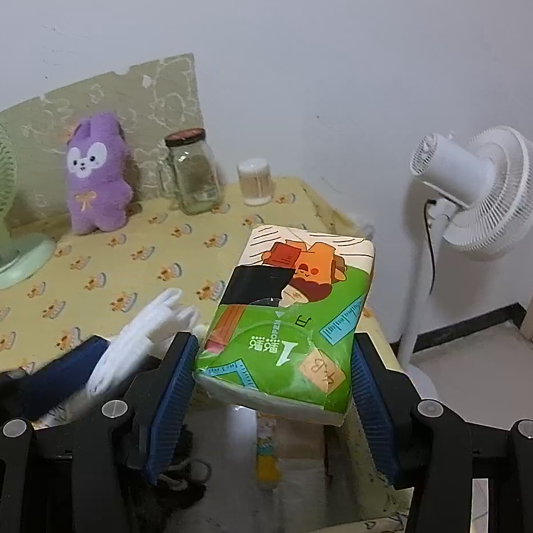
Physically, between the green-orange tissue pack and the purple plush toy, the wider object is the purple plush toy.
Answer: to be horizontally centred in the photo, the white floor fan moves left.
To place the green-orange tissue pack at the purple plush toy, the robot would have to move it horizontally to the left in the image.
the depth move for the green-orange tissue pack to reach the purple plush toy, relative to the camera, is farther
The answer for where the green-orange tissue pack is vertically in the image relative to the purple plush toy is down.
toward the green-orange tissue pack, the camera-relative depth direction for the white floor fan: closer
Sliding the green-orange tissue pack over to the white floor fan would move it in the image in this vertical direction: up.
